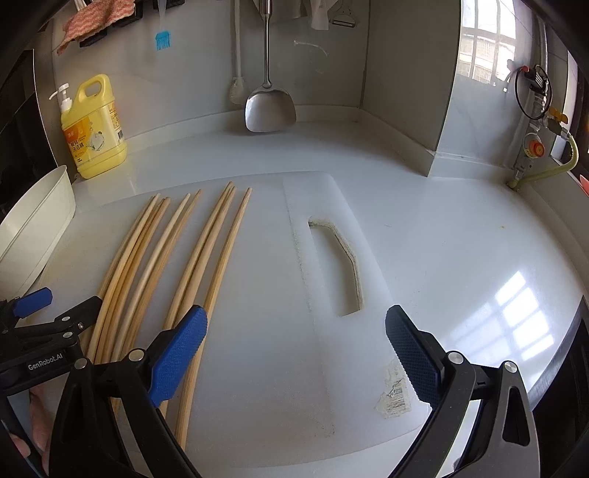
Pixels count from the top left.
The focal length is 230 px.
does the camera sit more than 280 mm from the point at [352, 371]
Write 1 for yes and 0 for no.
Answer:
0
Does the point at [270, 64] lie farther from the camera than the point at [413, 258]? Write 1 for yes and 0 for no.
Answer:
1
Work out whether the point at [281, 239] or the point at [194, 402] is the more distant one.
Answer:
The point at [281, 239]
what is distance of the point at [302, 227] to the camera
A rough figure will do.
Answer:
198 mm
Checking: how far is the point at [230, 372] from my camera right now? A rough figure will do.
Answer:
115 mm
